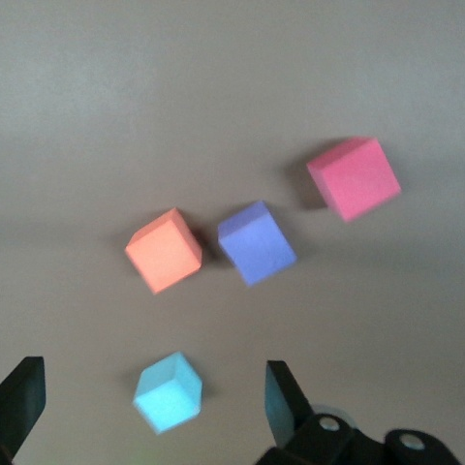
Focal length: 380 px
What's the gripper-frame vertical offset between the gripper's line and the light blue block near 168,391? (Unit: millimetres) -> 155 down
